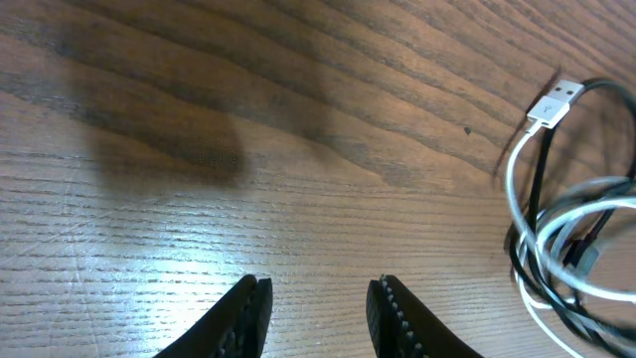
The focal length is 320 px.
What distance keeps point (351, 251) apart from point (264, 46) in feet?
0.311

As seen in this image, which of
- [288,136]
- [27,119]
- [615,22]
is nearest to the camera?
[27,119]

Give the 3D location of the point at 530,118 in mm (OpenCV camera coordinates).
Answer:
(114, -33, 175)

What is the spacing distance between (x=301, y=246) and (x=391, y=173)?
52mm

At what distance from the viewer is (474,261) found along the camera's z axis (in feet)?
0.625

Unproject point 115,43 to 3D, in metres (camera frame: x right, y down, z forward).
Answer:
(-0.060, -0.040, 0.094)

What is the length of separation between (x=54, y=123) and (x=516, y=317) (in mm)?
280

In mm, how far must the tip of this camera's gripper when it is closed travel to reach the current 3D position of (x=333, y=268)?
55

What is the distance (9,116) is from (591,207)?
0.988 ft

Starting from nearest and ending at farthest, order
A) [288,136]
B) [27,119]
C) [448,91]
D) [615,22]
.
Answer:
[27,119] → [288,136] → [448,91] → [615,22]

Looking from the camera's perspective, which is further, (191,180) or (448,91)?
(448,91)

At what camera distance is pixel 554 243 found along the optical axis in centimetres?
21.0

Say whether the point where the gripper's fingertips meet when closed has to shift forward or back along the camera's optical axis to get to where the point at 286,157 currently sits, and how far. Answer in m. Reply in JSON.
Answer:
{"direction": "forward", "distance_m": 0.030}

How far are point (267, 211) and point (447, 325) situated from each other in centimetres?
14.3

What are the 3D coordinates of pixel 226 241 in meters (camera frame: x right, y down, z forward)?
(-0.036, 0.024, 0.124)

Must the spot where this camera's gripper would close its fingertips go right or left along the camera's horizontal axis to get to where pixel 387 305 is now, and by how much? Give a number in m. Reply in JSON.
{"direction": "right", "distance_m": 0.018}

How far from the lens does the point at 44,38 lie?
0.287ft

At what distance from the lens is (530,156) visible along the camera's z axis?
18.5 centimetres

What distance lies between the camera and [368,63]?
12.8 centimetres

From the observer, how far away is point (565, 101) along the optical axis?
17.2 cm

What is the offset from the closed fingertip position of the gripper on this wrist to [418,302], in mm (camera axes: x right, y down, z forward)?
(24, -5, -20)

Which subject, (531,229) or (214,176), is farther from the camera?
(531,229)

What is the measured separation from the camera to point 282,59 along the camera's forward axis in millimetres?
114

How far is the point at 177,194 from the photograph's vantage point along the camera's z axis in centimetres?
11.3

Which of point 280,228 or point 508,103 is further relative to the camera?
point 508,103

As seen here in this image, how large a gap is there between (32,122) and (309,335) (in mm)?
135

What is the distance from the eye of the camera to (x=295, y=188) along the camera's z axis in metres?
0.130
